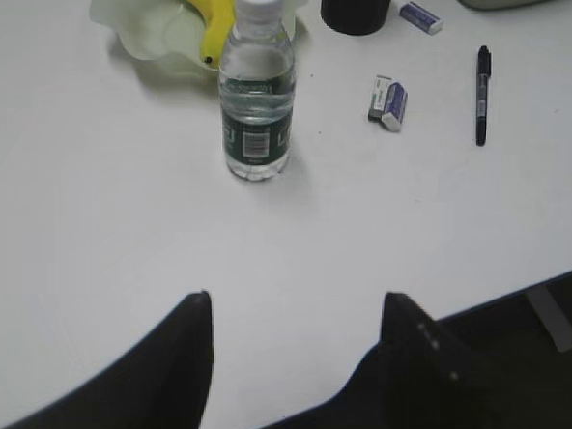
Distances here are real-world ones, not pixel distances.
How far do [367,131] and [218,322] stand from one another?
231 millimetres

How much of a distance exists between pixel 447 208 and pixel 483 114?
12.4cm

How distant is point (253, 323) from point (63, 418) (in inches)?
11.53

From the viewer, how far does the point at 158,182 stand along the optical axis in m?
0.42

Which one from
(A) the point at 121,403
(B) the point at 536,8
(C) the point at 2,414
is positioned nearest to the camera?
(A) the point at 121,403

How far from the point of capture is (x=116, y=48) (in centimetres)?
50.2

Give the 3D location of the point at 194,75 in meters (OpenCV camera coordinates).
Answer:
(-0.093, -0.142, 0.482)

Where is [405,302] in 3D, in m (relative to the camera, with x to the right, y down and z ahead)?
(0.028, 0.020, 0.111)

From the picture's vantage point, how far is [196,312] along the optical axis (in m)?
0.10

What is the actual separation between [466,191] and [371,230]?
9.9 cm

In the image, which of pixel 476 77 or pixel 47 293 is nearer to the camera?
pixel 47 293

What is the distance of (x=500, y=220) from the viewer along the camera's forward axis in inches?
16.33

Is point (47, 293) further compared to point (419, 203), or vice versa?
point (419, 203)

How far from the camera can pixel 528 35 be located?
549 mm

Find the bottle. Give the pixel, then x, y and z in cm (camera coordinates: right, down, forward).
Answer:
(256, 86), at (-2.1, -8.9, 32.8)

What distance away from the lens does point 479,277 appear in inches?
15.18

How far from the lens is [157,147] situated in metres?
0.44

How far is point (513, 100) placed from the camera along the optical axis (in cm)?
49.2
